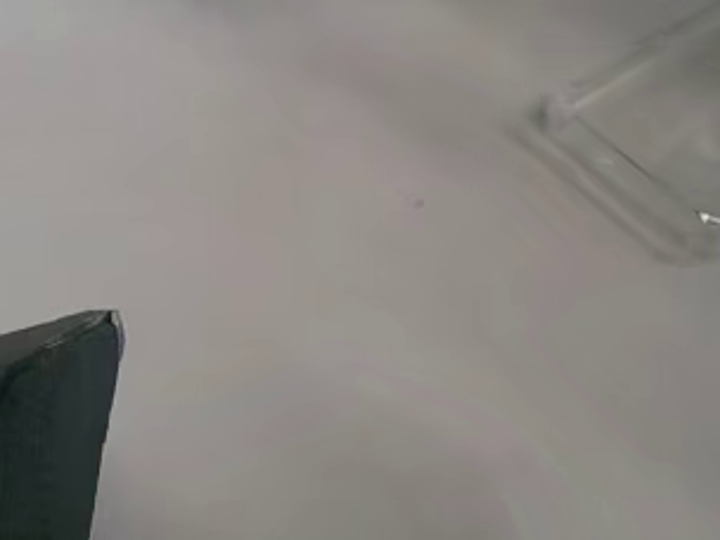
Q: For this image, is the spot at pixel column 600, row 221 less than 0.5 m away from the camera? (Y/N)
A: Y
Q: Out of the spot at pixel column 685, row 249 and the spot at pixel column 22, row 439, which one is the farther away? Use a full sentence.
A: Of the spot at pixel column 685, row 249 and the spot at pixel column 22, row 439, the camera is farther from the spot at pixel column 685, row 249.
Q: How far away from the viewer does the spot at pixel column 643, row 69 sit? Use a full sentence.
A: From where the picture was taken, the spot at pixel column 643, row 69 is about 0.272 m away.
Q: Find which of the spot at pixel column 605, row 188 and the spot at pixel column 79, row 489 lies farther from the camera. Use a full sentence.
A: Between the spot at pixel column 79, row 489 and the spot at pixel column 605, row 188, the one that lies farther from the camera is the spot at pixel column 605, row 188.
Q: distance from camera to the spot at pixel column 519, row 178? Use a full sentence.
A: In this image, the depth of the spot at pixel column 519, row 178 is roughly 0.235 m.
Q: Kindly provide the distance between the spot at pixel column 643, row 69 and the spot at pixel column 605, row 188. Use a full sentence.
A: Between the spot at pixel column 643, row 69 and the spot at pixel column 605, row 188, the distance is 0.054 m.
